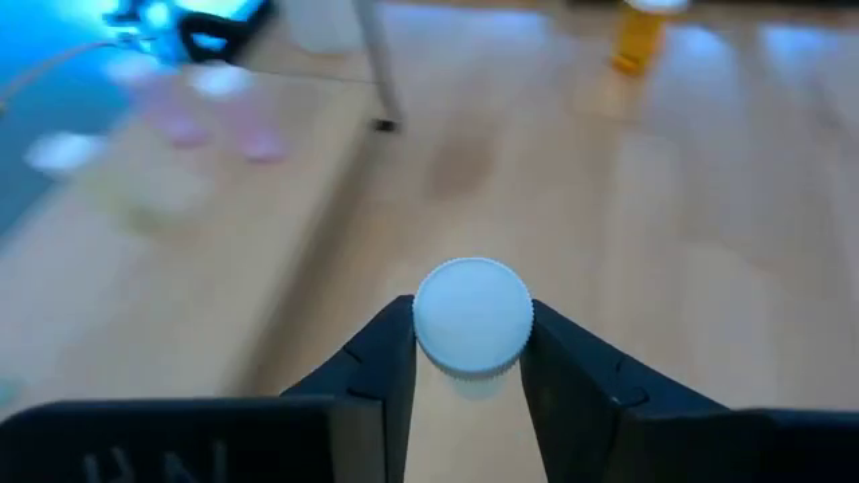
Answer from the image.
1. Rotate this image 180 degrees: would the white cap at <473, 309> then appear lower than the yellowish bottle at <642, 39>?
1) no
2) yes
1
2. Moving the center of a region of interest from the white cap at <473, 309> over to the yellowish bottle at <642, 39>, is the horizontal move to the left or right?
1) left
2) right
2
3. If a grayscale depth render shows close things white and distant things black, which would be blacker, the yellowish bottle at <642, 39> or the white cap at <473, 309>?
1) the yellowish bottle
2) the white cap
1
4. Cutting the photo along a vertical line between the yellowish bottle at <642, 39> and the white cap at <473, 309>, which half, right or left, would the white cap at <473, 309> end up in?
1) left
2) right
1
